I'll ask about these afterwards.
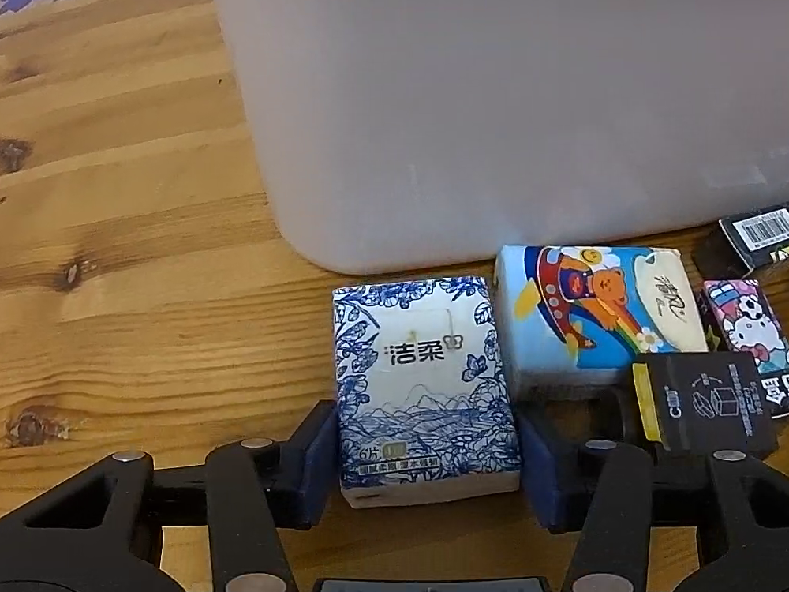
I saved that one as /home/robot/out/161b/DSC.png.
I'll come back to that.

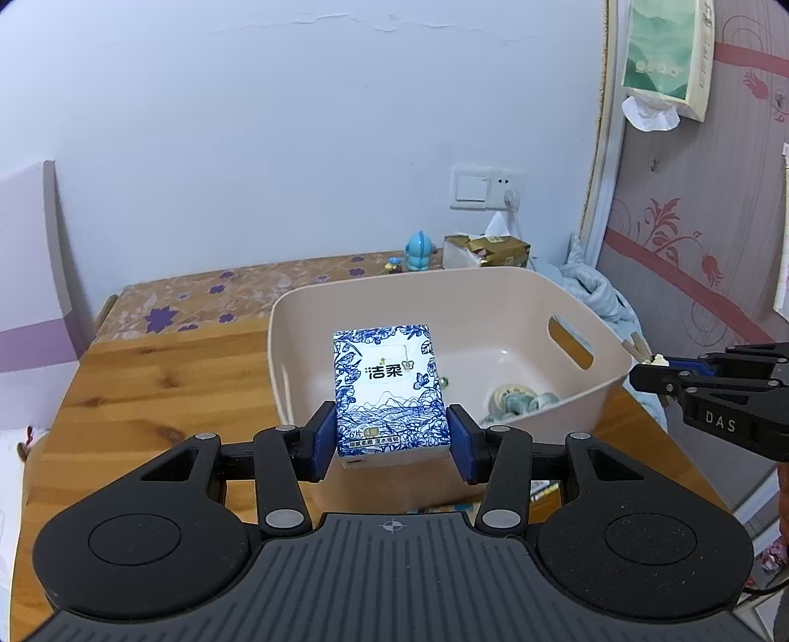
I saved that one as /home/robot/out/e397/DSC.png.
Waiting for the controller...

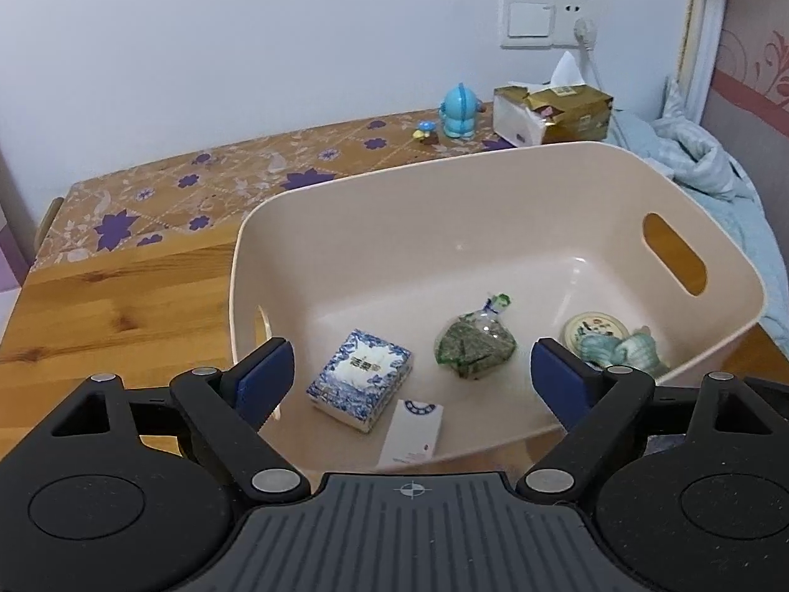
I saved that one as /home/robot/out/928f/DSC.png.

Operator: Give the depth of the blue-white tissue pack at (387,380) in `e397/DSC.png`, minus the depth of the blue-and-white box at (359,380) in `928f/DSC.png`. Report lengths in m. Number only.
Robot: -0.150
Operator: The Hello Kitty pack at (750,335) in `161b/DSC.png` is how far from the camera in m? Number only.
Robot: 0.169
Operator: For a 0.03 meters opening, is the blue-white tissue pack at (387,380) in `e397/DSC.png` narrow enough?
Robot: No
